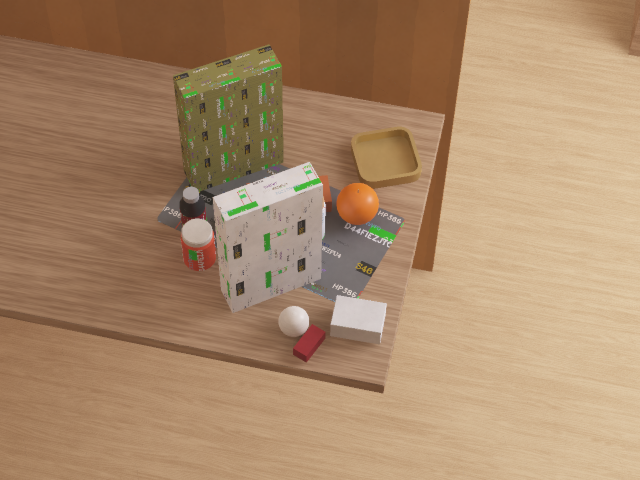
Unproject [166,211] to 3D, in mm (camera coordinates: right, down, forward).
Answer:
(-301, -56, 2784)

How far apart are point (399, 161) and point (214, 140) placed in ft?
1.291

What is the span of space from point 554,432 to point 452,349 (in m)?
0.329

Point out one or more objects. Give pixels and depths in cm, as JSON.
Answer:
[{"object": "bottle", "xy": [192, 205], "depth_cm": 267.5}]

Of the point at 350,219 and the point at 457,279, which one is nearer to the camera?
the point at 350,219

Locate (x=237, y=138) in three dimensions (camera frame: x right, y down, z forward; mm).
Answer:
(-158, -195, 2726)

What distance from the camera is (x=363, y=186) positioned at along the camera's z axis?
2.734 metres

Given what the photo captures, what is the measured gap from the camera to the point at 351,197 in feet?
8.914

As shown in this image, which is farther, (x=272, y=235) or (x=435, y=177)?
(x=435, y=177)

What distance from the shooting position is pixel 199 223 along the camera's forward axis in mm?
2653

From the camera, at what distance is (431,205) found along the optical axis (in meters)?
3.461

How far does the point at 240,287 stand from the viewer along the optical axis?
8.512 ft

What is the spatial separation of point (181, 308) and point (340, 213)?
35.8 centimetres

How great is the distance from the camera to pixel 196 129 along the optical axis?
2.651m

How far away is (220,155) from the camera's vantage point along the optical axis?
274.6 cm

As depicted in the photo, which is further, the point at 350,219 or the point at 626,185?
the point at 626,185

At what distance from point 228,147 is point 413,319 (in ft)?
3.438

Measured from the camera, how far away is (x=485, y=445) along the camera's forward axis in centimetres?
342.4
